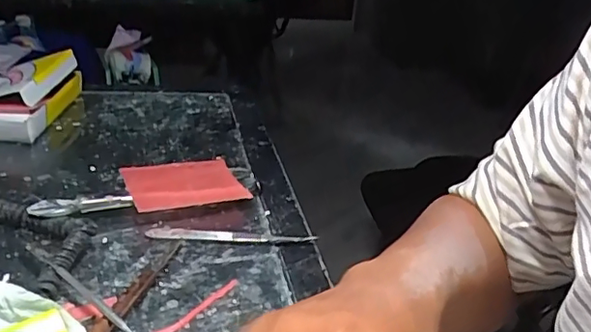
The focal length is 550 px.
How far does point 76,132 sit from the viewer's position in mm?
611

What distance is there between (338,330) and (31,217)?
310mm

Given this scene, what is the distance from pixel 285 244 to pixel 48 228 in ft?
0.608

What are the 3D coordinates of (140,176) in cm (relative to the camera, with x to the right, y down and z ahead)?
(-13.9, 0.9, 49.3)

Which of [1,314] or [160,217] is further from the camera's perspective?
[160,217]

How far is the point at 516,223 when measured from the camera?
39.3 cm

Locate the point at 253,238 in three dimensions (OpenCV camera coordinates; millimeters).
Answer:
(-34, 59, 448)

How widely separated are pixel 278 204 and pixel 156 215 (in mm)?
113

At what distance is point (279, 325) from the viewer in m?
0.226

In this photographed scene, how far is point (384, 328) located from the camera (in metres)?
0.229

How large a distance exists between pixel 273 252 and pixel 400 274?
16.4cm

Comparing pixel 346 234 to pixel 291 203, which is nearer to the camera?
pixel 291 203

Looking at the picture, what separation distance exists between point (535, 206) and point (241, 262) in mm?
215

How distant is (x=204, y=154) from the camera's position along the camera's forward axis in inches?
22.66

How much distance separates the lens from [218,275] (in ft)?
1.349

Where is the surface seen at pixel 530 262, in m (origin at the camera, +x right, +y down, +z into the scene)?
(0.171, 0.071, 0.400)

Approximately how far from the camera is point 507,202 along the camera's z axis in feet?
1.288

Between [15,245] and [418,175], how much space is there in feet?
3.324

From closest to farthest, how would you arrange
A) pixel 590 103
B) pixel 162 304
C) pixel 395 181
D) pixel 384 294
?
pixel 384 294
pixel 590 103
pixel 162 304
pixel 395 181

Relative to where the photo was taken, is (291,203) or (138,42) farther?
(138,42)

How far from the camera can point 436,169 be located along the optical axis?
4.319ft

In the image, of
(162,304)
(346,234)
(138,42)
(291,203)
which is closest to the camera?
(162,304)

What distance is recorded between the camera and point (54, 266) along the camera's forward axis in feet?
1.242
